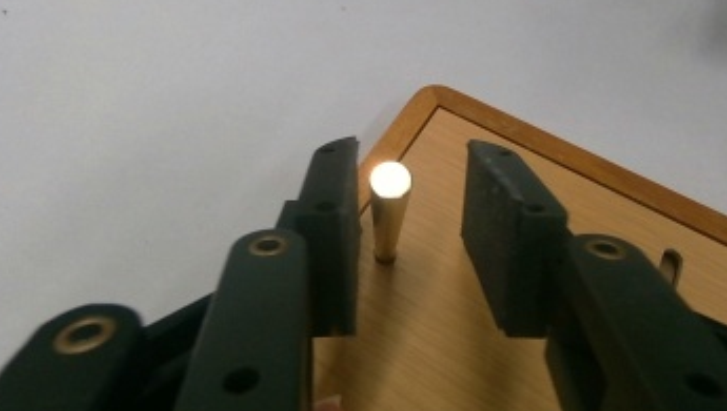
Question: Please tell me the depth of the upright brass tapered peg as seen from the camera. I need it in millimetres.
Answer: 82 millimeters

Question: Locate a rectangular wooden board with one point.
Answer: (483, 357)

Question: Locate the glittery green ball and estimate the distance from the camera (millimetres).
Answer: not in this picture

